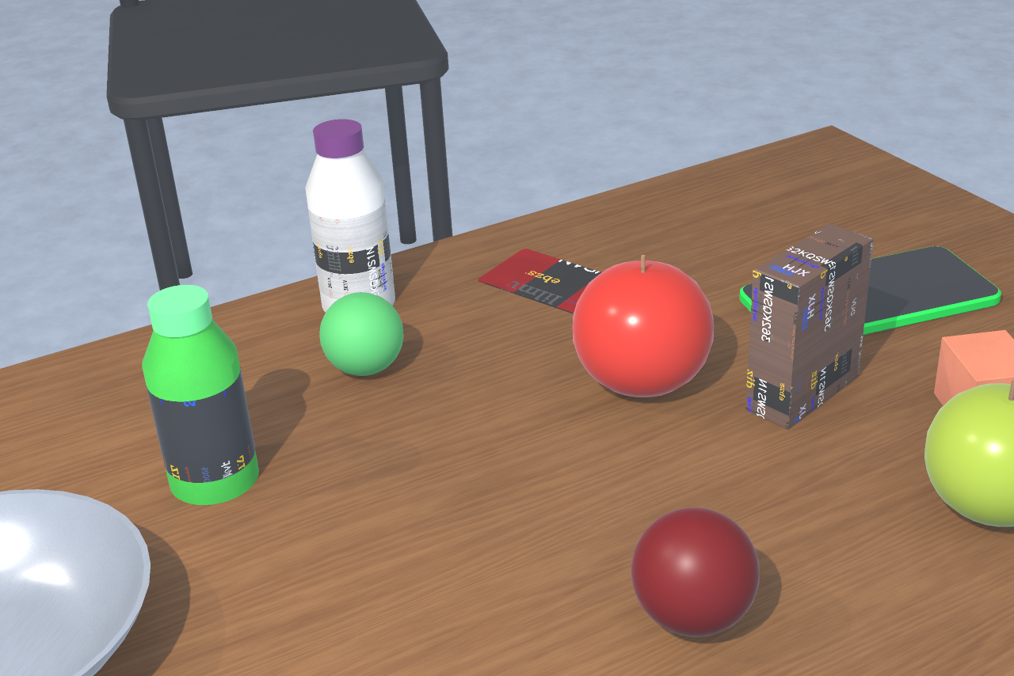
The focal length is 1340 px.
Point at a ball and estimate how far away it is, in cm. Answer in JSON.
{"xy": [695, 571], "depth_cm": 57.9}
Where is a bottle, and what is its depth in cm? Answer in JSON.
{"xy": [348, 216], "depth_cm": 82.8}
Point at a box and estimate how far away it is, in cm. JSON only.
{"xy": [807, 324], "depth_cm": 71.5}
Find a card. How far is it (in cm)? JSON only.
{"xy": [541, 279], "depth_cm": 90.0}
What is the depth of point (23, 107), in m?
2.92
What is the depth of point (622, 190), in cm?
101.1
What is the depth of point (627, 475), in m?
0.72
